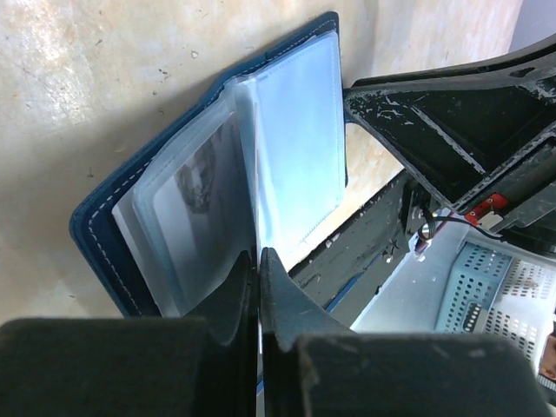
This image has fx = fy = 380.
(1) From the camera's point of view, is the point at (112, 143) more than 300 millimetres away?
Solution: No.
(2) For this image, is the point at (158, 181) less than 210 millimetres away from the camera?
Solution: Yes.
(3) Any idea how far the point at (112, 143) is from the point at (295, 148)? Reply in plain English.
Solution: A string stretched from the point at (112, 143) to the point at (295, 148) would measure 88 millimetres.
